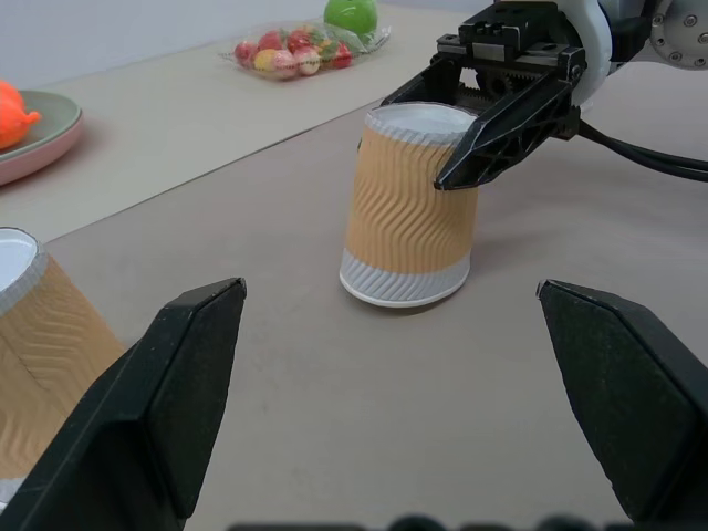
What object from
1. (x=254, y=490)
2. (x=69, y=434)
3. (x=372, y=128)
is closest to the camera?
(x=69, y=434)

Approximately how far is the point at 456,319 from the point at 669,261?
5.17 inches

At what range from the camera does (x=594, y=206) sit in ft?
0.952

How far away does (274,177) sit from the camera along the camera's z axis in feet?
1.165

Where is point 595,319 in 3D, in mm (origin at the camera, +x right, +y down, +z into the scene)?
(45, 10, 80)

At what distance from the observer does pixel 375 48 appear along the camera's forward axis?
60.2 centimetres

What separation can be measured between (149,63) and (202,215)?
469mm

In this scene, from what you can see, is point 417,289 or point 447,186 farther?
point 417,289

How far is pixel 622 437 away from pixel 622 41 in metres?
0.218

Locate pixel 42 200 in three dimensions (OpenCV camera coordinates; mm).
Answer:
(-250, -52, 346)

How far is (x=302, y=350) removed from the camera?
0.706ft

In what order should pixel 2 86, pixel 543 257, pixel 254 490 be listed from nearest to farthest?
pixel 254 490, pixel 543 257, pixel 2 86

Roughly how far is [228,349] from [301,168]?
11.49 inches

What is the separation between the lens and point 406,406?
0.186m

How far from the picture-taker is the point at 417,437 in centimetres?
17.4

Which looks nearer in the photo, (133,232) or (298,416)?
(298,416)

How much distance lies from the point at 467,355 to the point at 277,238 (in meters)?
0.147

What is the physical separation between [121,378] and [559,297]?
0.277ft

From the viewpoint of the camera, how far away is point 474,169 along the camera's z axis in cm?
18.2

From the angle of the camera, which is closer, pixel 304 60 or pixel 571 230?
pixel 571 230

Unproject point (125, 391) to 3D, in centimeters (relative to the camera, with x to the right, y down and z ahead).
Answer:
(-3.2, 1.8, 6.1)

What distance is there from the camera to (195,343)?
0.238 feet

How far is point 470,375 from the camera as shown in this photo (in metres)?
0.195
